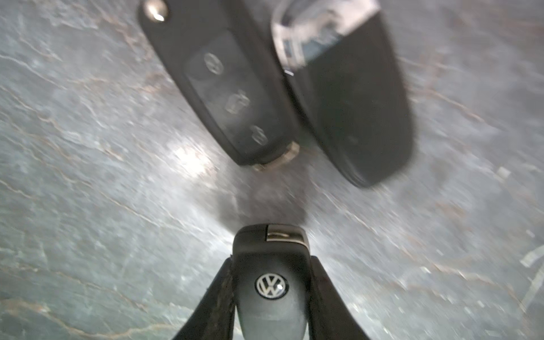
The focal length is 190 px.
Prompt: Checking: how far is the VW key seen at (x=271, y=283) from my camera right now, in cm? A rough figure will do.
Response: 8 centimeters.

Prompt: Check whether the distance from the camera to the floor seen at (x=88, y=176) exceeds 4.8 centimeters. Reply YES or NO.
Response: YES.

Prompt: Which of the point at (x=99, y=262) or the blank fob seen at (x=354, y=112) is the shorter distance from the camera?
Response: The blank fob seen at (x=354, y=112).

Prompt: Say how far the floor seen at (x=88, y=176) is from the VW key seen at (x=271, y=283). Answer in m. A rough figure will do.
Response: 0.10 meters.

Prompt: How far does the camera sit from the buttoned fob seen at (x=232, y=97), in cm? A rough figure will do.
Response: 7 centimeters.

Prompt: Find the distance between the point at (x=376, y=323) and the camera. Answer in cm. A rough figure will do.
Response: 14 centimeters.

